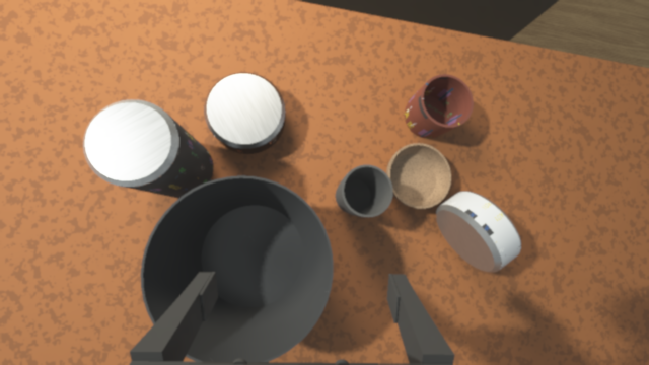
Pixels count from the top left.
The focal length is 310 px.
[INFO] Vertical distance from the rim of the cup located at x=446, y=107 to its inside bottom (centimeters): 4.9 cm
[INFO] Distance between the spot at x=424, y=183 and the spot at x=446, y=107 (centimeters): 10.1 cm
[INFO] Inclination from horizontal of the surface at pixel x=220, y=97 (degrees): 0°
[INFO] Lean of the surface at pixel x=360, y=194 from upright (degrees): 90°
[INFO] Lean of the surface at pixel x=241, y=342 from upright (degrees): 10°
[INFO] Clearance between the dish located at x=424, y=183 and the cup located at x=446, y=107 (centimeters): 1.5 cm
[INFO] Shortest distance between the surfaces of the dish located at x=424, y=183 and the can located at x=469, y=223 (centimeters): 0.4 cm
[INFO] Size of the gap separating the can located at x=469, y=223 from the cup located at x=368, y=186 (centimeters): 6.6 cm
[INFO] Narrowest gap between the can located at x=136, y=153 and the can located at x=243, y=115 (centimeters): 1.6 cm
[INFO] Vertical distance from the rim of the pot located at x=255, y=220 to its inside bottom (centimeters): 9.5 cm
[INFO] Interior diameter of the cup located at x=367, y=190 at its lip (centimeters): 4.7 cm
